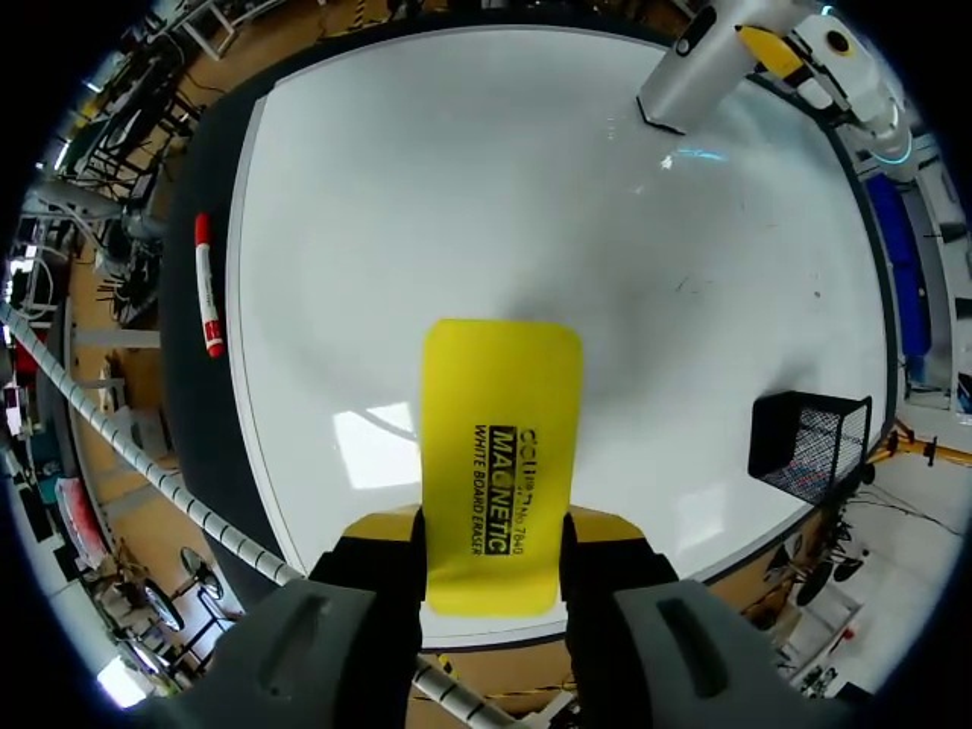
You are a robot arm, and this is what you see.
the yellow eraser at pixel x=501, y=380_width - 0.05 meters
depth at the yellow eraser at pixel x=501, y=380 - 0.09 meters
